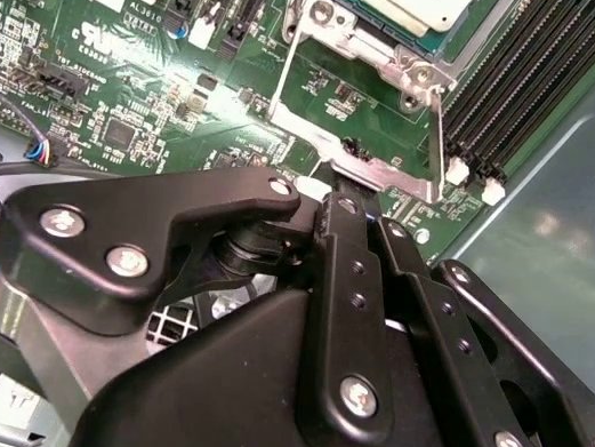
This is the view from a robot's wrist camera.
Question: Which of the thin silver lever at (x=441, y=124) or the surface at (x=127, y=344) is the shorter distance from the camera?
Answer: surface at (x=127, y=344)

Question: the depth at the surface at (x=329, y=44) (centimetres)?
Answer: 16.8

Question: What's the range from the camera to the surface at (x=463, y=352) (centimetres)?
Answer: 8.4

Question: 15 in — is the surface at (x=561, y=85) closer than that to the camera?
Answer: yes

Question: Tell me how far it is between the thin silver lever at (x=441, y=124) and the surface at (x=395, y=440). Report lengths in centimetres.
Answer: 14.8

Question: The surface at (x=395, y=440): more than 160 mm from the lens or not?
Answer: no

